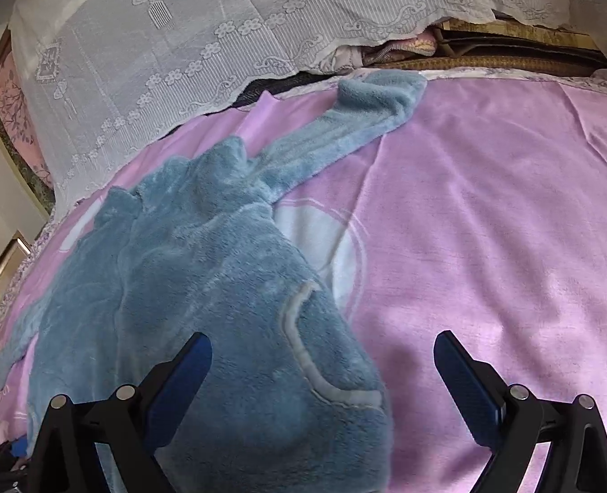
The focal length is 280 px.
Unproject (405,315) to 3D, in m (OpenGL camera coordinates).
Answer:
(0.052, -0.036, -0.132)

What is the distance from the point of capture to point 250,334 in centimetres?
13.3

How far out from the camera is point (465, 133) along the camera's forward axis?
234 mm

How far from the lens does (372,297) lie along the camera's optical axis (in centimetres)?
14.8

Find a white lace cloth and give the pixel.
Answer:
[232, 27]

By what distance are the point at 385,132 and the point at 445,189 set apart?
123 mm

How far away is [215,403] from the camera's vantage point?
111 millimetres

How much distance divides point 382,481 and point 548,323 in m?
0.108

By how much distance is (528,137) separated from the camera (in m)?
0.198

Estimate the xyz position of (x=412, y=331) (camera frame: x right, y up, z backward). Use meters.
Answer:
(0.053, -0.042, -0.125)

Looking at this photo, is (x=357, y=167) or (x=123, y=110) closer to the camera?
(x=357, y=167)

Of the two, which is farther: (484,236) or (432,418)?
(484,236)

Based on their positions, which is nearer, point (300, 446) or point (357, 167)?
point (300, 446)

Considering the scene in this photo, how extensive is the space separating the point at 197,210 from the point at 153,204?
11.2cm

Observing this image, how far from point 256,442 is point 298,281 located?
0.085 metres

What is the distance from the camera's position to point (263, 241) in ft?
0.590

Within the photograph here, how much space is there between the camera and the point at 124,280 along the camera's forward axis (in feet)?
0.765

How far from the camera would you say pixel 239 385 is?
11.3 cm
